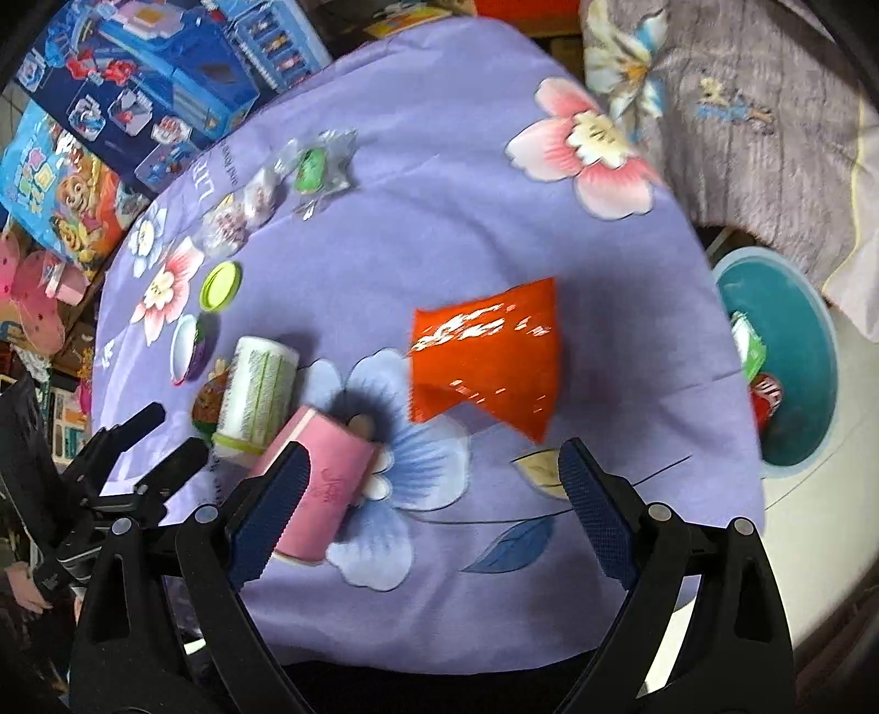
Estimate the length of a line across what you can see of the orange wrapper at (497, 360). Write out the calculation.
Physical size ≈ 8.0 cm
Endpoints: (408, 360), (560, 360)
Apparent size = 560 - 408 = 152 px
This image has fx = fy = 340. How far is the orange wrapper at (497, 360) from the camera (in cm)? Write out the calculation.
Distance = focal length * physical size / apparent size = 340 * 8.0 / 152 = 17.9 cm
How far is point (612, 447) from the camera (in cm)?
17.2
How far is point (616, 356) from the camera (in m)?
0.184
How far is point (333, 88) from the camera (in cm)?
33.1
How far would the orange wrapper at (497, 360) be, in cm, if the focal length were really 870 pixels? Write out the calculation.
Distance = focal length * physical size / apparent size = 870 * 8.0 / 152 = 45.8 cm
